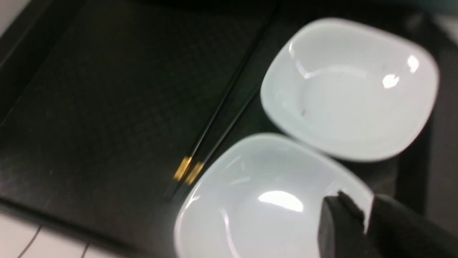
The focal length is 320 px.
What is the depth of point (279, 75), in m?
0.284
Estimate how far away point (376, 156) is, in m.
0.231
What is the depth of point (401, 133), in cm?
24.4
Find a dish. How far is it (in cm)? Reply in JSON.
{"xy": [248, 215], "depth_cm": 24.9}
